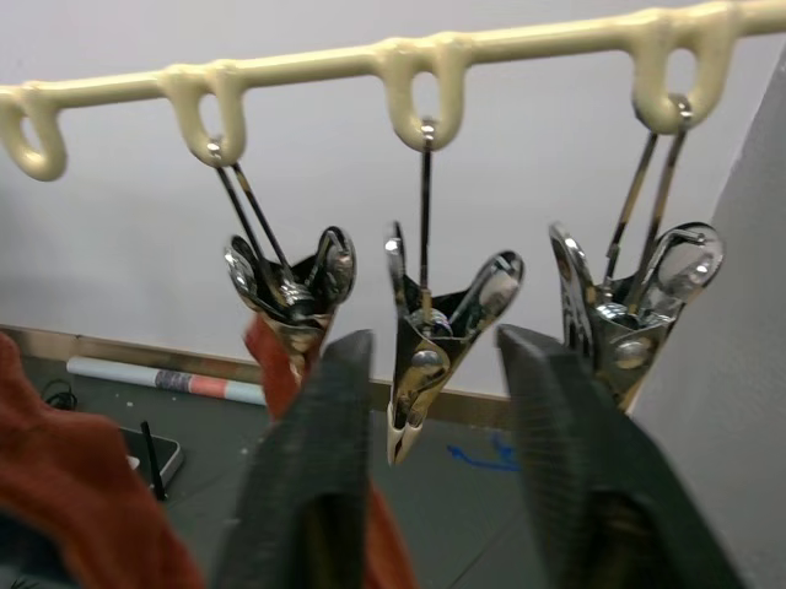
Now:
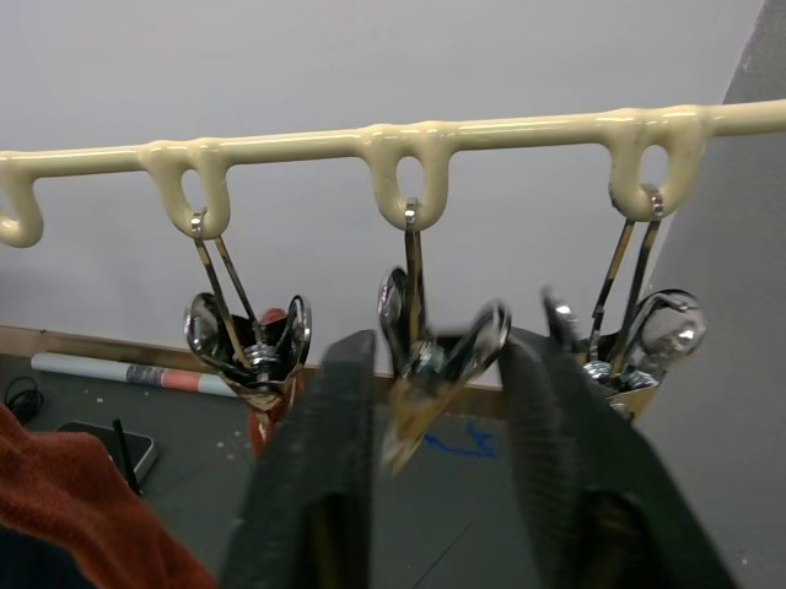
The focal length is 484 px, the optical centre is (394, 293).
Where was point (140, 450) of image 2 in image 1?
[167, 454]
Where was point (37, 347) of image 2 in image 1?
[73, 352]
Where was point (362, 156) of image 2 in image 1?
moved
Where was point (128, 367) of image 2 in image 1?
[157, 372]
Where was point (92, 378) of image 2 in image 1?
[123, 383]
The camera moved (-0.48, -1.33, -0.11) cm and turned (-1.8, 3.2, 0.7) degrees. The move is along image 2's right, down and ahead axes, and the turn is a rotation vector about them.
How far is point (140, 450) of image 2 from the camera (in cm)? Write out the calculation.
Same point in image 1: (167, 454)
Lens distortion: small
Corrected for the turn = (167, 454) rotated by (1.8, -3.2, -0.7) degrees = (138, 445)
Disparity in y = 445 - 450 = -5 px, too small to triangulate
Estimated depth ≈ 100.0 cm
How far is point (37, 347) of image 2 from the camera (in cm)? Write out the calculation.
Same point in image 1: (73, 352)
Lens distortion: small
Corrected for the turn = (73, 352) rotated by (1.8, -3.2, -0.7) degrees = (34, 343)
Disparity in y = 343 - 347 = -4 px, too small to triangulate
Estimated depth ≈ 121.6 cm
